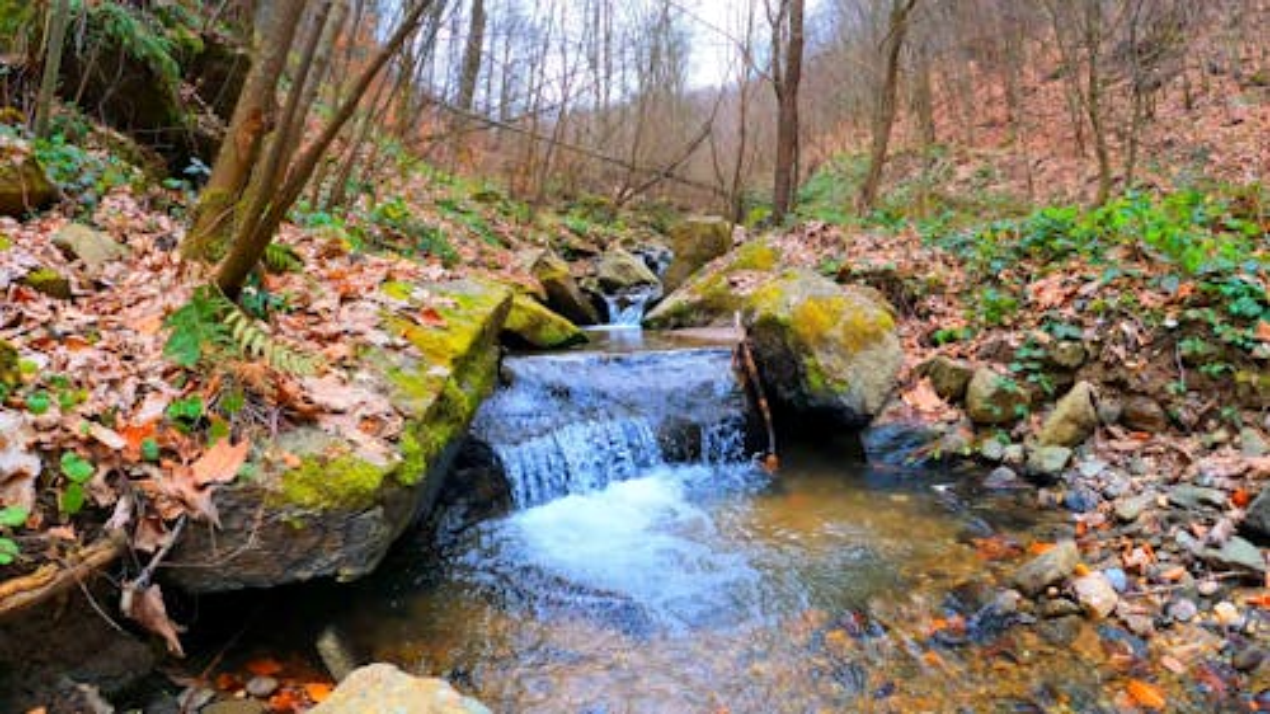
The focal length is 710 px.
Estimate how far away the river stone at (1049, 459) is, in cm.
545.3
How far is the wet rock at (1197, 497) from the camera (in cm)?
446.1
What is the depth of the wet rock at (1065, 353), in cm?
591.8
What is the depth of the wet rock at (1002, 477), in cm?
554.3
